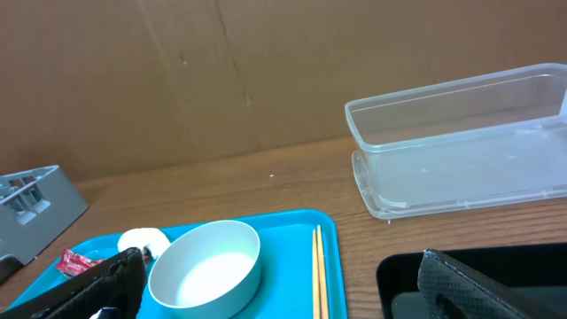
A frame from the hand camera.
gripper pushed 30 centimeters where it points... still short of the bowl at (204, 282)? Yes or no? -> No
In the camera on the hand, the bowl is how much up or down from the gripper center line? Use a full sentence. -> Measured in the wrist cam image, the bowl's vertical distance from the end effector's aim line is 20.0 centimeters down.
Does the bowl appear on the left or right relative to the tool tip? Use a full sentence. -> Measured against the claw, the bowl lies left.
